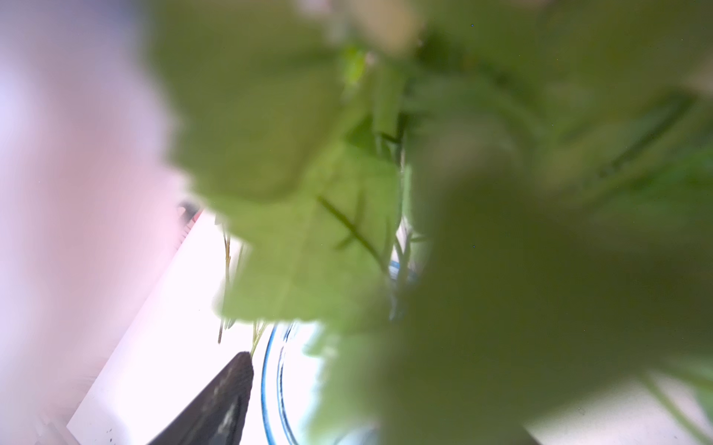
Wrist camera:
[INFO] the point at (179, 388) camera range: 43.0cm.
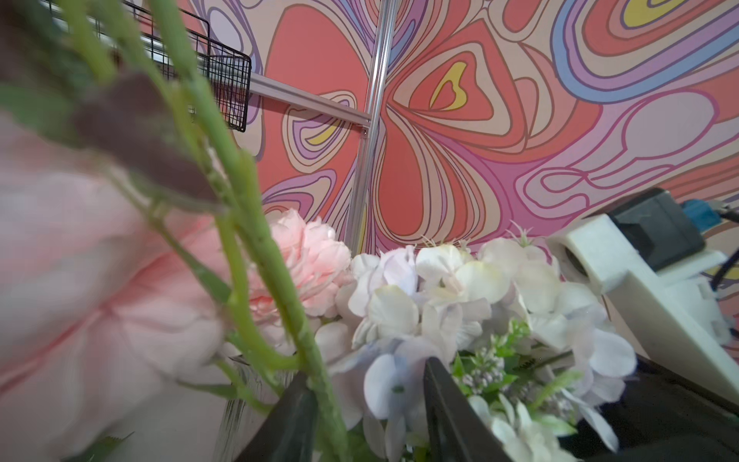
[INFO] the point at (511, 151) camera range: 52.3cm.
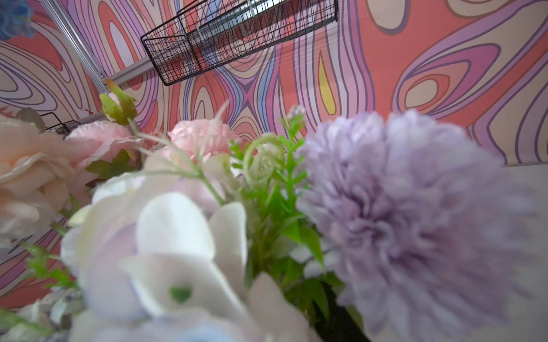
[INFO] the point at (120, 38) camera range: 61.5cm.
